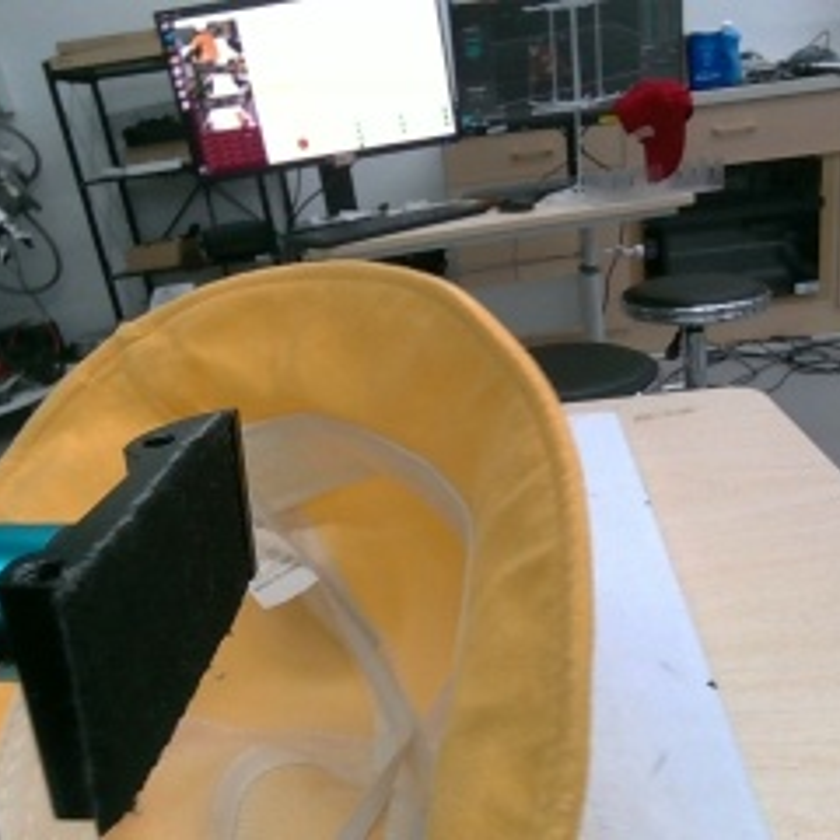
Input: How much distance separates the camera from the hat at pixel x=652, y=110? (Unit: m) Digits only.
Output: 1.54
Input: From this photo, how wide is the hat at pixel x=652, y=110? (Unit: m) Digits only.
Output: 0.11
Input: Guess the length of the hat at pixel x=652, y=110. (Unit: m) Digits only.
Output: 0.18
